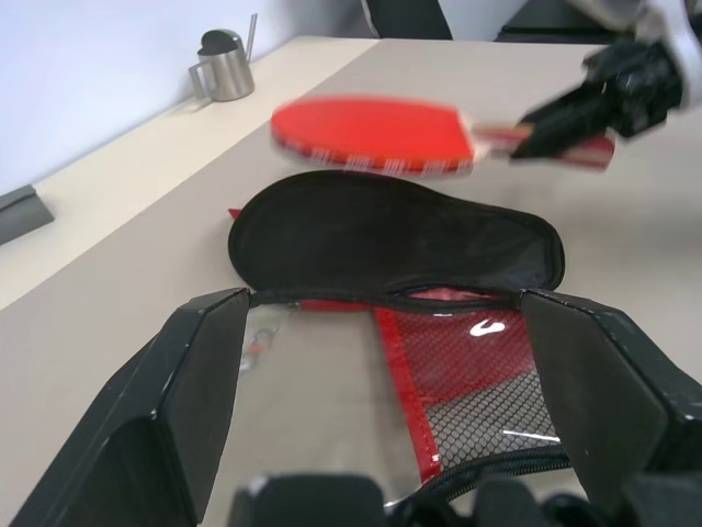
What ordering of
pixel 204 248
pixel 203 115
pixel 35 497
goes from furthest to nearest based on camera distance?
pixel 203 115 → pixel 204 248 → pixel 35 497

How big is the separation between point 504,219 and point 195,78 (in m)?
0.58

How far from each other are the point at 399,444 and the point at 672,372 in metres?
0.18

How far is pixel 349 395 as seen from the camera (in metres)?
0.26

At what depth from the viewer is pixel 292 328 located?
11.88 inches

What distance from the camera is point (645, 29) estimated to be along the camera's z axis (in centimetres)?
25.1

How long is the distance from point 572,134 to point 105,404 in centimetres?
30.6

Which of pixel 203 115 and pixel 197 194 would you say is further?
pixel 203 115

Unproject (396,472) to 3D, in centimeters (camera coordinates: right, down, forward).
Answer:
(2.6, 10.3, 21.9)

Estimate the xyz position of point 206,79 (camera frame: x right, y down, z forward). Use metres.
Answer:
(-0.222, -0.308, 0.685)

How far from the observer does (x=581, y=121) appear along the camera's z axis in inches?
10.70

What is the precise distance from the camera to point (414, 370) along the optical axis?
10.15 inches

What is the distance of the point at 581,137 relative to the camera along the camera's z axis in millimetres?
280

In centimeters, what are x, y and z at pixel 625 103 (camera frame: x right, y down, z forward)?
(17.0, -10.1, 25.4)

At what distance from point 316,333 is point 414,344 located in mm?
67

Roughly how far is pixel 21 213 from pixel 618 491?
58.9 cm

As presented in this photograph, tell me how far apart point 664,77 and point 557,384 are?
254 mm

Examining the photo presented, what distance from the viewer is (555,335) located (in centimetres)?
8.7

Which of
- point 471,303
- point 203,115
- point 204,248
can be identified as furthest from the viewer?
point 203,115

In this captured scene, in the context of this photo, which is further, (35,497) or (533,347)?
(533,347)

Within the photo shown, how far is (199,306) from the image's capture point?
0.08 m

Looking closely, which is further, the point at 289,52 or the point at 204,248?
the point at 289,52

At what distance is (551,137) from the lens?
28.5cm
